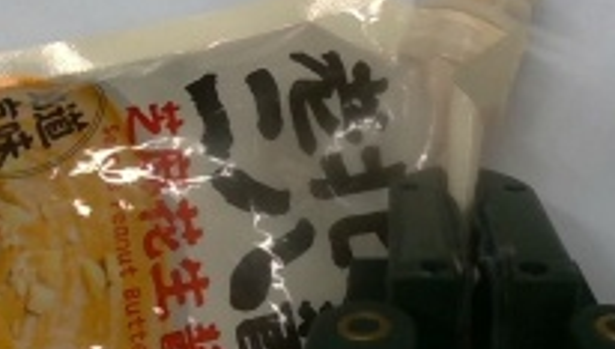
Question: What depth would a depth sensor at the camera report for the point at 126,126 (cm)? A rough figure will do. Say it as you would aloud.
Answer: Eleven centimetres.

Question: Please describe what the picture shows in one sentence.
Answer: The picture shows a shiny plastic food packet printed with large black and smaller red Chinese characters, with the dark jaws of a gripper at its right edge against a pale background.

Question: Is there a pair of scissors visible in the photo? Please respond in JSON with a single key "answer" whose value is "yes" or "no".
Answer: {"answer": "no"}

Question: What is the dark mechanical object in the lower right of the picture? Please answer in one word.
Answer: Gripper

Question: What is the distance between the camera and the point at 434,13 (cm)? A rough figure will do. Say it as you would aloud.
Answer: Ten centimetres.

Question: Find the distance between the sauce pouch located at 55,287 and the camera. Use cm. A rough figure will do. Say it as you would aloud.
Answer: Ten centimetres.

